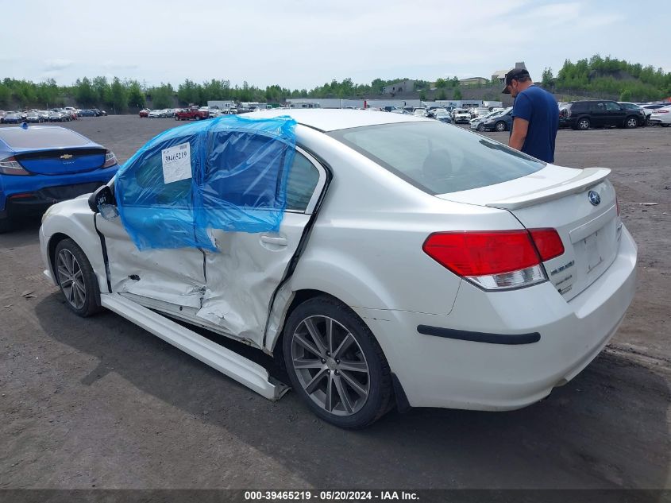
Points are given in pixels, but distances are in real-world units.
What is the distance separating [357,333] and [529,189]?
116 cm

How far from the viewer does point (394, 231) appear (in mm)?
2568

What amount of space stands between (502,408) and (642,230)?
5332mm

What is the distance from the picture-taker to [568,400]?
3182 mm

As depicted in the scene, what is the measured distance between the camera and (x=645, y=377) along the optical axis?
11.1ft

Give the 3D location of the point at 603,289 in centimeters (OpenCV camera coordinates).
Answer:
(138, 20, 277)

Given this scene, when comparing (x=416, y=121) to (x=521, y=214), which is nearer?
(x=521, y=214)

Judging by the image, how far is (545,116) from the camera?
4.95 metres

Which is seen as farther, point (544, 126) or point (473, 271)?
point (544, 126)

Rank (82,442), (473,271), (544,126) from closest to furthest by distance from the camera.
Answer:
(473,271) < (82,442) < (544,126)

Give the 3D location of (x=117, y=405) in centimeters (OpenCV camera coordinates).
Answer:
(-137, 96, 336)

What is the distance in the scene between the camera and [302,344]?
3.10 meters

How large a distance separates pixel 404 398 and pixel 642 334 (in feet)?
7.44

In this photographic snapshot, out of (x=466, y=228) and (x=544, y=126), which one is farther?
(x=544, y=126)

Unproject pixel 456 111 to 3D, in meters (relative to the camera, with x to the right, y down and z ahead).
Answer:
(10.43, -12.08, 46.38)

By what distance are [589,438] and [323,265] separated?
1.67 m

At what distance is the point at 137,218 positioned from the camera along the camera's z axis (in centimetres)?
399

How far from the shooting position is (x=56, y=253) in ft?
15.8

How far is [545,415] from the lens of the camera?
306 centimetres

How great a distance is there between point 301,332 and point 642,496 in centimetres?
183

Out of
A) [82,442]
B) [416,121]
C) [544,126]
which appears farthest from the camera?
[544,126]

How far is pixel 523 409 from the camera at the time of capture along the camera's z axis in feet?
10.3

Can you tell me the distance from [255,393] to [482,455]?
4.73 feet
